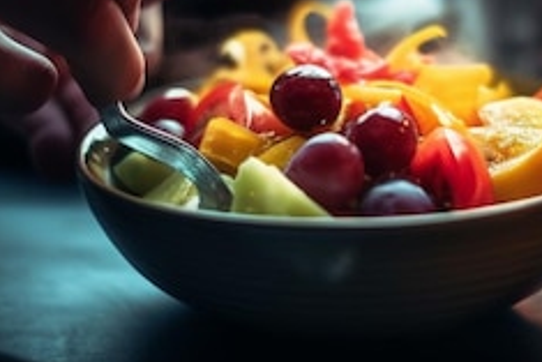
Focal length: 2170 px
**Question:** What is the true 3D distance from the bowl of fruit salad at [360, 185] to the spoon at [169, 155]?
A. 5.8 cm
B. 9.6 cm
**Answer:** A

